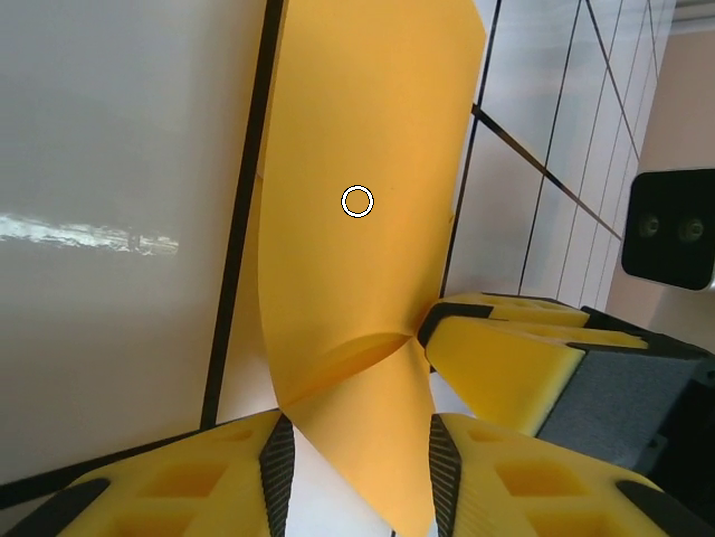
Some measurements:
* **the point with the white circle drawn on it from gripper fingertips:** 2.2 inches
